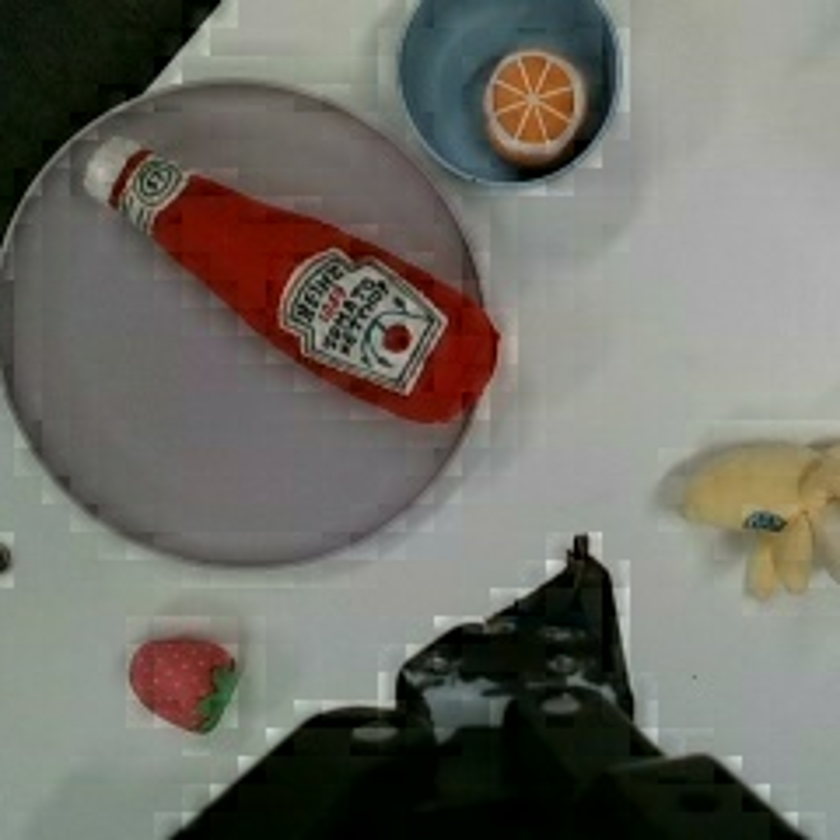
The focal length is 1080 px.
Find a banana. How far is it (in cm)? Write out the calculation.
Position in the image: (796, 505)
Edge pixels: (805, 449), (805, 589)
Apparent span = 589 - 449 = 140 px
Physical span ≈ 7.5 cm
Distance from the camera = focal length × physical span / apparent span = 1080 × 7.5 / 140 = 57.9 cm
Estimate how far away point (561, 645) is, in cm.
12.8
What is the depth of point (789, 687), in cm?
57.9
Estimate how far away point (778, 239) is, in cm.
58.1
